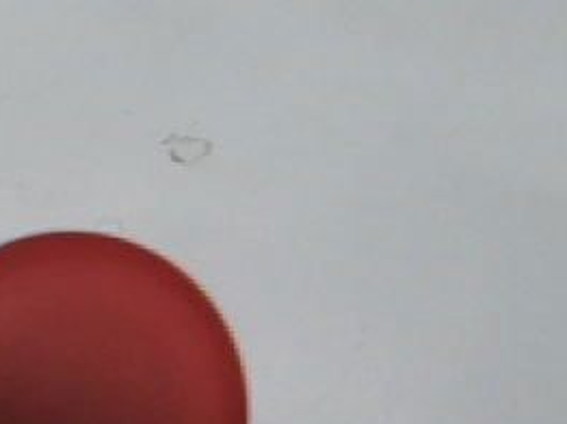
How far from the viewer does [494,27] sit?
237 mm

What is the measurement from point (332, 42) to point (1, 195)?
3.00 inches

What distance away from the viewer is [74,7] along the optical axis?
20.3 centimetres

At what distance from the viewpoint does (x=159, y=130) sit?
201mm

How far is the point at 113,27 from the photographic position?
204mm

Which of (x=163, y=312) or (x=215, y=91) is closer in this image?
(x=163, y=312)

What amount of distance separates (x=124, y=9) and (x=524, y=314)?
0.330 feet

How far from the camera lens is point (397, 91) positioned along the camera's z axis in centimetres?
22.3

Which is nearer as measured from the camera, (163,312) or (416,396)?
(163,312)

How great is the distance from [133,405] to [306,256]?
98mm

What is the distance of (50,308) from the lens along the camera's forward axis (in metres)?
0.109

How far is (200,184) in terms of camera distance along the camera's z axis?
0.660 ft

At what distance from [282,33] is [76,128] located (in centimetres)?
4.8

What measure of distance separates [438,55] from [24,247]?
13.7cm

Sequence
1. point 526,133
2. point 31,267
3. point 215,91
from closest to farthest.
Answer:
point 31,267, point 215,91, point 526,133

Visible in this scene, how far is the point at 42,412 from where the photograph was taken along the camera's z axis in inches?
4.17

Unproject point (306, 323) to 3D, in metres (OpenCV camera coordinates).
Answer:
(0.004, 0.021, 0.201)

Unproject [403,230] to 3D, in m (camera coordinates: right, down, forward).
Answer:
(0.024, 0.004, 0.214)

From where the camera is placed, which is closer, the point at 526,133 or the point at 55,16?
the point at 55,16

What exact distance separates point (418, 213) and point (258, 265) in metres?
0.037

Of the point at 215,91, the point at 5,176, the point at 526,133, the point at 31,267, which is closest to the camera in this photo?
the point at 31,267

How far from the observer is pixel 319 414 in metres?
0.197

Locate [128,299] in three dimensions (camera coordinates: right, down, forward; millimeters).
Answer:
(-17, 9, 113)
